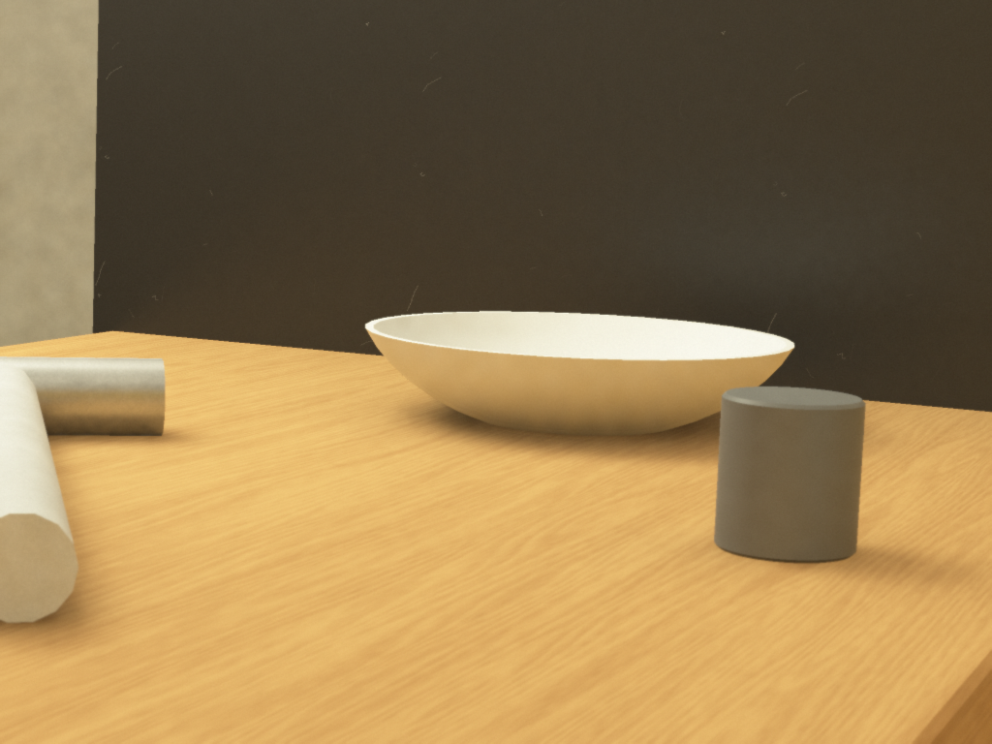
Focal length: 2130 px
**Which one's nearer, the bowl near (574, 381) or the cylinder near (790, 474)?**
the cylinder

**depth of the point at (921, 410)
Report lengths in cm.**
approximately 89.0 centimeters

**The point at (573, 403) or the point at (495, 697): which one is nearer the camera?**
the point at (495, 697)

